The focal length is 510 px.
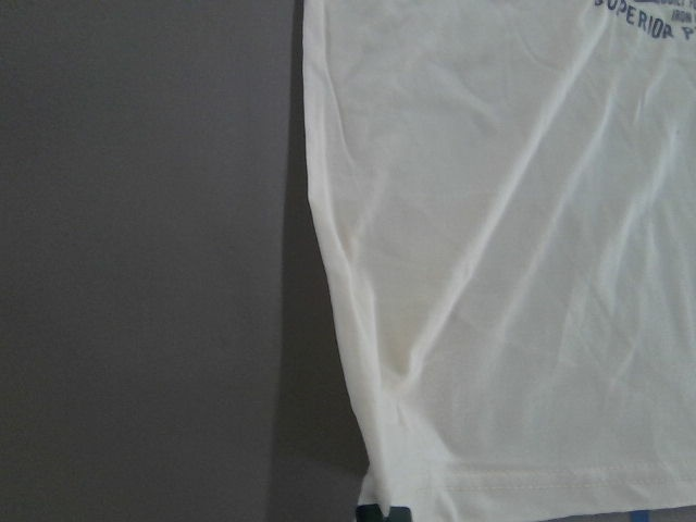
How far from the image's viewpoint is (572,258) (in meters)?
0.234

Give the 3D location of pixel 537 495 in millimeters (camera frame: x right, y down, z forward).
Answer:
(81, 99, 217)

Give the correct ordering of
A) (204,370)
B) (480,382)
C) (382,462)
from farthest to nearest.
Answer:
(480,382) → (204,370) → (382,462)

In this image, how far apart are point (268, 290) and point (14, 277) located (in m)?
0.090

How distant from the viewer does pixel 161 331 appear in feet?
0.621

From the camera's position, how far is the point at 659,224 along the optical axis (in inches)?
9.76

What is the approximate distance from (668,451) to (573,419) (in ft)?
0.176

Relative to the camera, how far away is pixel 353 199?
0.212 meters

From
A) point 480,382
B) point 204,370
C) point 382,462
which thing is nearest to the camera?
point 382,462

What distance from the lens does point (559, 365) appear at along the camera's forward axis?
0.227 m

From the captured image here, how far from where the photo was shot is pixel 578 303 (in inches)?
9.15

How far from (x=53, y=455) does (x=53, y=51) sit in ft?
0.487

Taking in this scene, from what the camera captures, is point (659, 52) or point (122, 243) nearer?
point (122, 243)

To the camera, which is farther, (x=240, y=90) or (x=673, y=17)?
(x=673, y=17)

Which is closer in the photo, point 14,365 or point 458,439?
point 14,365

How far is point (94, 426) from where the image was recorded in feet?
0.592

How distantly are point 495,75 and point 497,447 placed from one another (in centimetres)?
16.7

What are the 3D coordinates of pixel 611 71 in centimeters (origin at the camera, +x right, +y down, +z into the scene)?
(13.1, -9.6, 25.1)

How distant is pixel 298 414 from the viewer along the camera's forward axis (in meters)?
0.198

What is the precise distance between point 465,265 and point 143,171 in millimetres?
138

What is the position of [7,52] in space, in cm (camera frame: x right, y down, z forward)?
(-12.7, -7.9, 18.7)

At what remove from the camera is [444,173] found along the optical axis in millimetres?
223

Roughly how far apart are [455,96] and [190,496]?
0.198m
